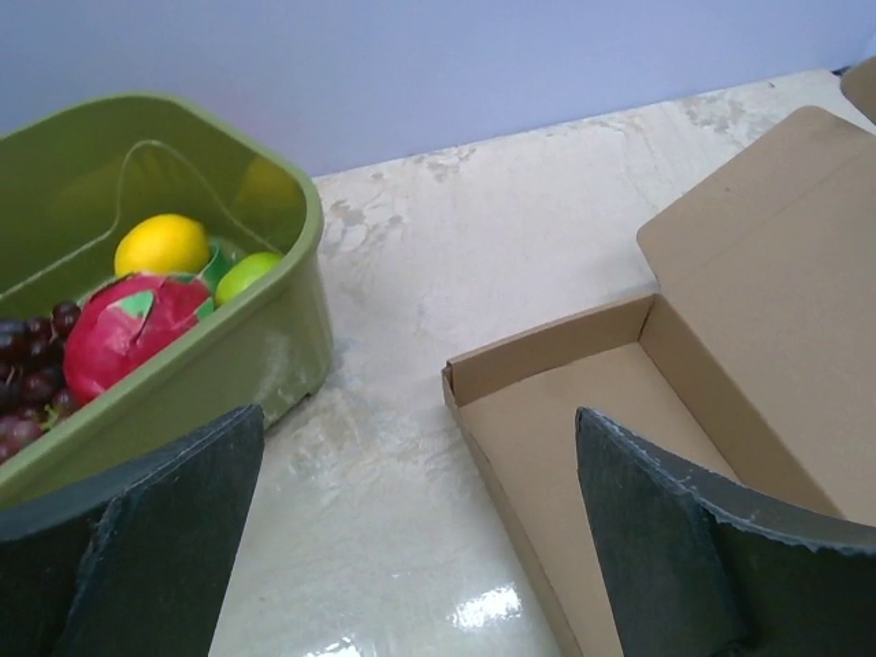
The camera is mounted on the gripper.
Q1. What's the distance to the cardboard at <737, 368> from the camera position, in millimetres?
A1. 377

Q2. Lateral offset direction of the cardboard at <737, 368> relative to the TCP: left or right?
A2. right

